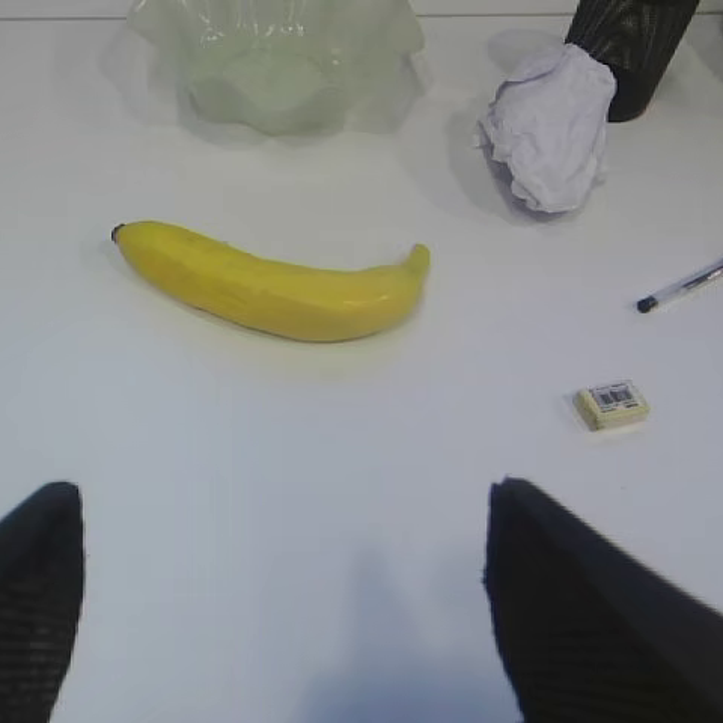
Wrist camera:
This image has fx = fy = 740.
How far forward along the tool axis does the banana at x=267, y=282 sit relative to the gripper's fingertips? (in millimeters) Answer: 296 millimeters
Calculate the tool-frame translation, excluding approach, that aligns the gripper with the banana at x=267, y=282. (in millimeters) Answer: Left by 6 millimeters, down by 48 millimeters
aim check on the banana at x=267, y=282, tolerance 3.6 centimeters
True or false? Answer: False
